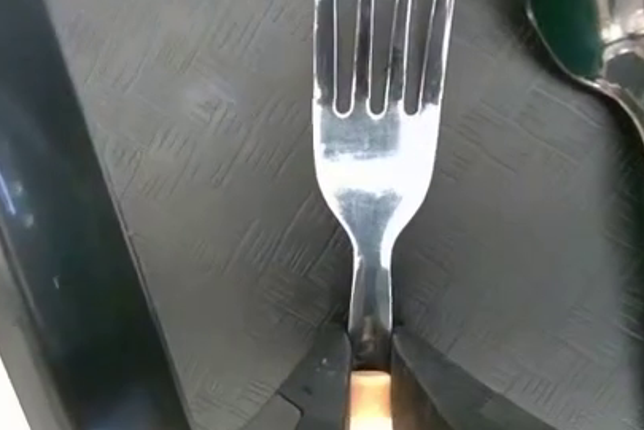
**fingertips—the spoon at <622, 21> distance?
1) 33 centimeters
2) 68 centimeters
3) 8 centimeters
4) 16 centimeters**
3

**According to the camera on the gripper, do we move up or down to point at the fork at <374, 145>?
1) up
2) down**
1

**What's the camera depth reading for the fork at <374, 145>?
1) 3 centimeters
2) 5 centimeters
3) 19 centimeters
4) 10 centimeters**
4

